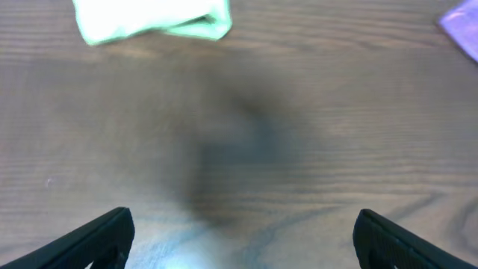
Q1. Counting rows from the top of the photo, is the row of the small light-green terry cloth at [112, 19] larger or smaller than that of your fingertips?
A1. smaller

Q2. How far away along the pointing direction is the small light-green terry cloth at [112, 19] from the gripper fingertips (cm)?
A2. around 21.9 cm

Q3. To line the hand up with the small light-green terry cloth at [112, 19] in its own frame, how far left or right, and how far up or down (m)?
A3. 0.140 m to the left, then 0.069 m up

